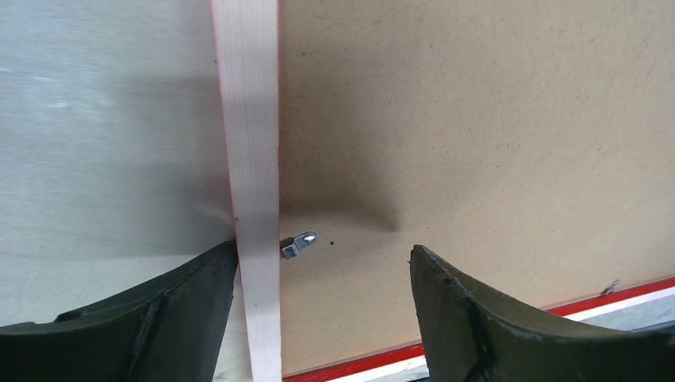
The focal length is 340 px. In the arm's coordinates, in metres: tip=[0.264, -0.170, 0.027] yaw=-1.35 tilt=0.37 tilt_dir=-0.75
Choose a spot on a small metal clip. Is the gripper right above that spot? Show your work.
Small metal clip: at (291, 244)
Spot straight below the gripper: (317, 231)
Gap right in the image ≈ -0.012 m
Gap up in the image ≈ -0.004 m
Image right, in the arm's axes = (cos(yaw), sin(yaw)) = (cos(-1.35), sin(-1.35)) = (0.219, -0.976)
Image up, in the arm's axes = (-sin(yaw), cos(yaw)) = (0.976, 0.219)
Move = gap right × image right + gap up × image up = -0.012 × (0.219, -0.976) + (-0.004) × (0.976, 0.219) = (-0.007, 0.011) m
Goal = tip + move = (0.264, -0.170) + (-0.007, 0.011) = (0.257, -0.159) m
Distance to move = √((-0.007)² + 0.011²) = 0.013 m
Lined up (within 0.02 m)? 0.013 < 0.02, so yes
